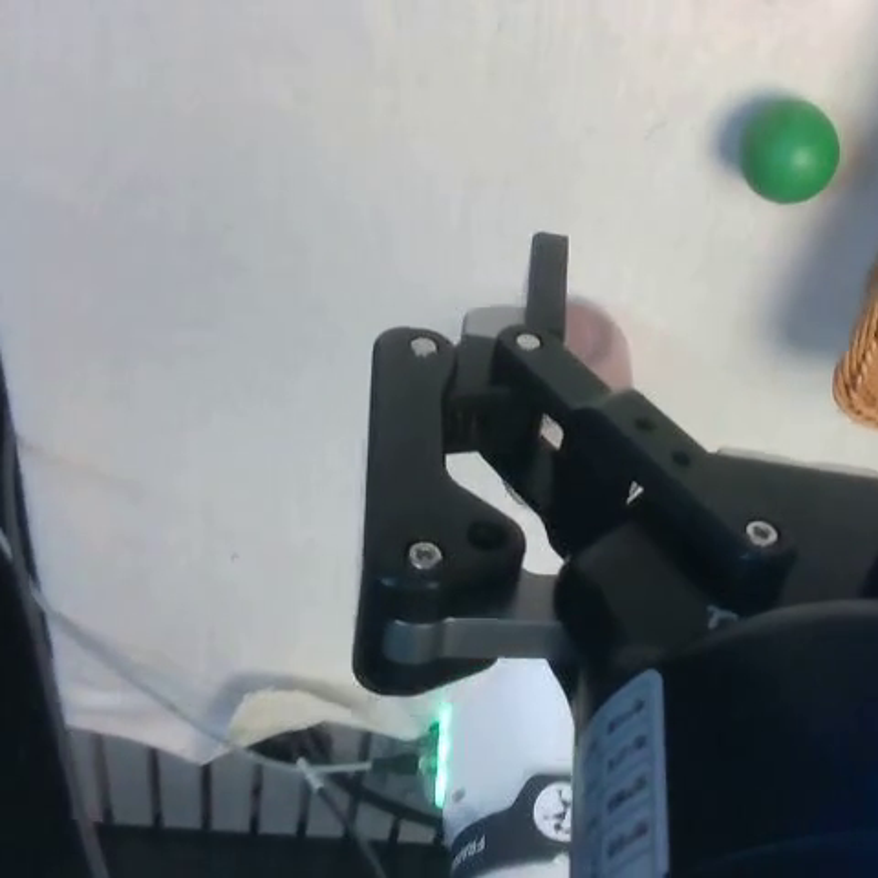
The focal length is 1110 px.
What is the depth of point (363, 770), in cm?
93.0
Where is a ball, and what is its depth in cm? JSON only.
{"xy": [789, 150], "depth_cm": 47.6}
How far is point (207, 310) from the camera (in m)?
0.57
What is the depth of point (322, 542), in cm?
70.6
